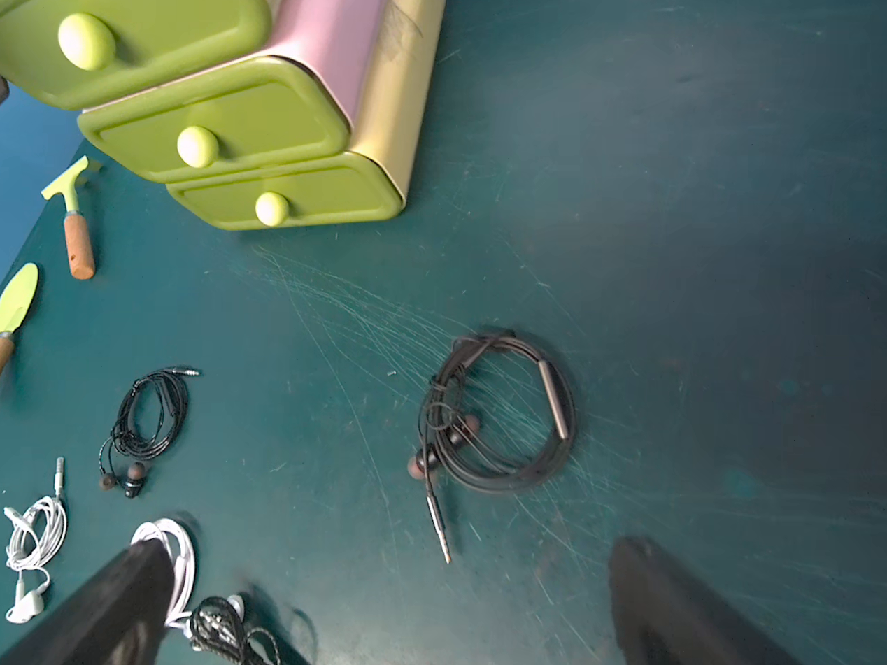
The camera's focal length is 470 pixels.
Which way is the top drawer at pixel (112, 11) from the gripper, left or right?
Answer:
Left.
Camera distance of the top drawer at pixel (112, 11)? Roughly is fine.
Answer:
23cm.
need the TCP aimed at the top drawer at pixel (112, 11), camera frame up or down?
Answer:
Up.
